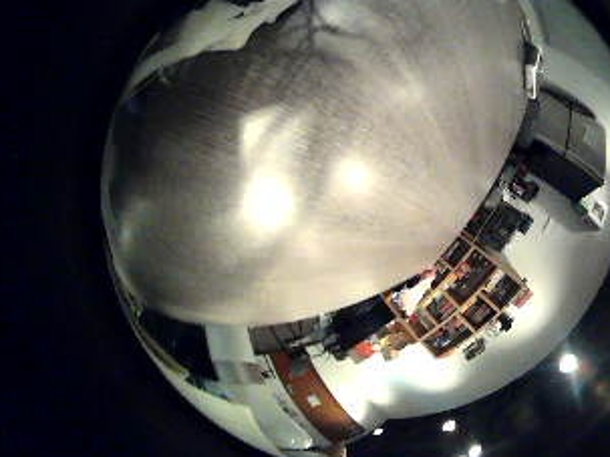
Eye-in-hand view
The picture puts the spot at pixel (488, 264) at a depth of 853 millimetres.
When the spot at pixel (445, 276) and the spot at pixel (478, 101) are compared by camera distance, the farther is the spot at pixel (445, 276).
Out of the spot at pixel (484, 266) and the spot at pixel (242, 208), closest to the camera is the spot at pixel (242, 208).
